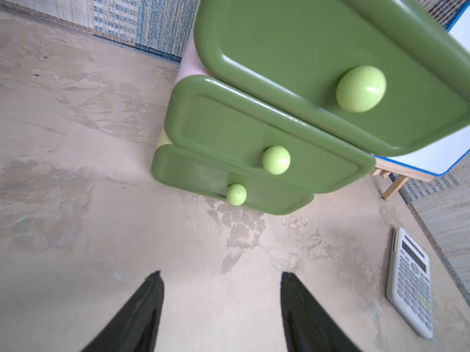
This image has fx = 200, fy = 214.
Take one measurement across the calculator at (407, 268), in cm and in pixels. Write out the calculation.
Actual size ≈ 16.6 cm
Edges: (406, 232), (410, 324)
Apparent size = √((410 − 406)² + (324 − 232)²) = 92 px
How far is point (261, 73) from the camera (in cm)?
11.2
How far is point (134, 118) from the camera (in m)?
0.269
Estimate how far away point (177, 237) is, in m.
0.216
